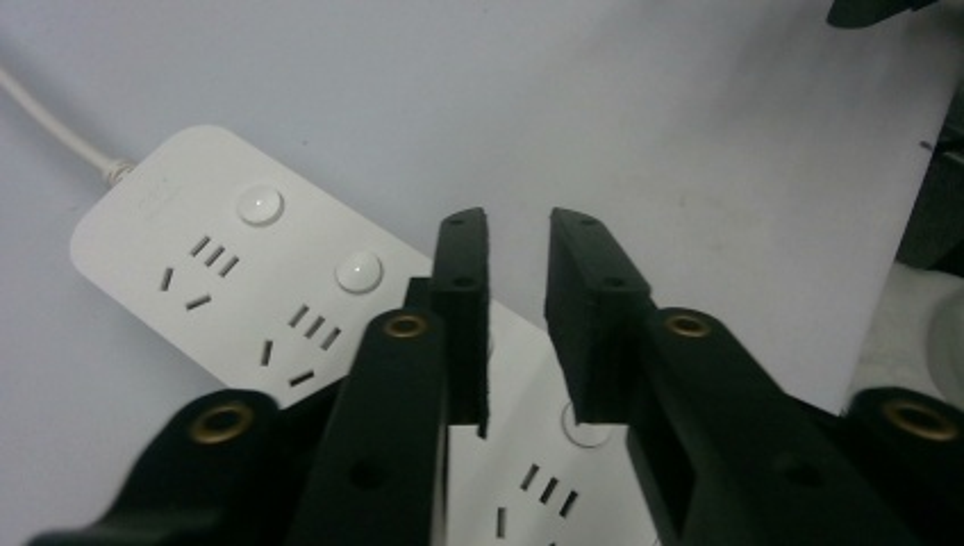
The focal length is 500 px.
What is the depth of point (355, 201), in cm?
20.5
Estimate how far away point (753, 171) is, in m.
0.217
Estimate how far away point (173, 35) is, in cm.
23.3
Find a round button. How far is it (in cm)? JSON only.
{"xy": [260, 201], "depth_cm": 16.7}
